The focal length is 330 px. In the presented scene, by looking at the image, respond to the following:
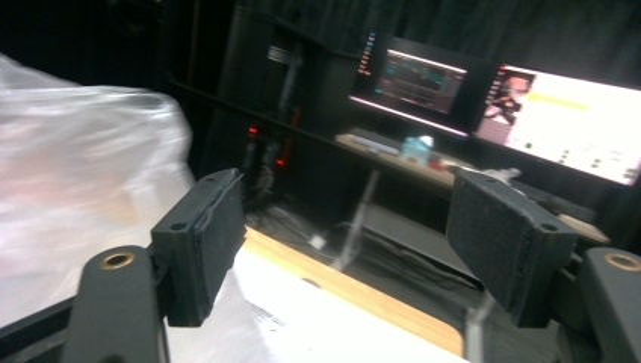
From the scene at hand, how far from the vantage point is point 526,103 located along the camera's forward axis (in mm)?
1381

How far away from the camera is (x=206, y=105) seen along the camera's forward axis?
1459mm

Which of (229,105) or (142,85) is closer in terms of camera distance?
(229,105)

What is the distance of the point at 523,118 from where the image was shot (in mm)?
1390

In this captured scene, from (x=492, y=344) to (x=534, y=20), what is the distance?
1622mm

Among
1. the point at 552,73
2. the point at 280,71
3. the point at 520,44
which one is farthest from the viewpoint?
the point at 280,71

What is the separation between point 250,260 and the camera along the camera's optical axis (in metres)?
0.525

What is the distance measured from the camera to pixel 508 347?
5.084ft

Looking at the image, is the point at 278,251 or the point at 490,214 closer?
the point at 490,214

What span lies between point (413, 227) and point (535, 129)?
722 mm

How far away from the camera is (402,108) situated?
162.3 centimetres

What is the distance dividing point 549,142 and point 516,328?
1004 mm

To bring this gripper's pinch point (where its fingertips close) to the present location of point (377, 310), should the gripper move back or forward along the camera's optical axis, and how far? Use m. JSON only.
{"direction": "forward", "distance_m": 0.410}

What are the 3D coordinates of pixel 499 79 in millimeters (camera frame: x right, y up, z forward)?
(796, 455, 1439)

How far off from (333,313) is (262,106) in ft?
5.965

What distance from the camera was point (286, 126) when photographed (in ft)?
4.218

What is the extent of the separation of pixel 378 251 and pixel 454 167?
0.903 metres

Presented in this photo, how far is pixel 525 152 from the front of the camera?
1395 millimetres

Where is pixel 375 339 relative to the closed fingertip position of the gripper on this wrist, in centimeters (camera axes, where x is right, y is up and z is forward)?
(6.6, -20.2, 32.4)

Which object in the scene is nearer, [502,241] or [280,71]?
[502,241]

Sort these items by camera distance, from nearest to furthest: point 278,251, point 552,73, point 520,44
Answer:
point 278,251 → point 552,73 → point 520,44

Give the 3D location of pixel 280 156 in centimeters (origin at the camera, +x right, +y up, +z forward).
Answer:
(-26.3, 17.5, 222.3)

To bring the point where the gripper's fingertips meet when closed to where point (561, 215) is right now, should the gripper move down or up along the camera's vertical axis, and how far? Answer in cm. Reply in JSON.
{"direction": "down", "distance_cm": 10.9}

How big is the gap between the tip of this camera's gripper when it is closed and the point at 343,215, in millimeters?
1807

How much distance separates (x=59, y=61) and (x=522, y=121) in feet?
6.255

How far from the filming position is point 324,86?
215.1cm

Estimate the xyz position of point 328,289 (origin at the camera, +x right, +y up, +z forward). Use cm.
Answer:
(1.5, -17.5, 53.6)
